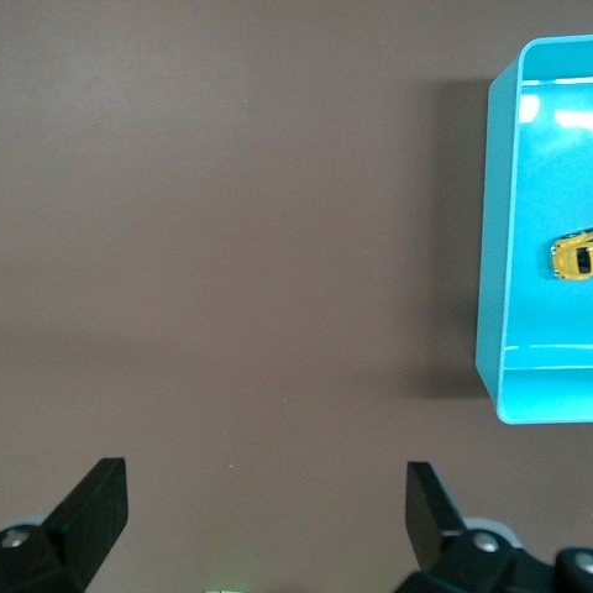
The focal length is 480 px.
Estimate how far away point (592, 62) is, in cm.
41.0
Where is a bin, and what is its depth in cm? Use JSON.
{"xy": [493, 297], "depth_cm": 44.3}
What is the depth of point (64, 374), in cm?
55.4
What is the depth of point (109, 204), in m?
0.503
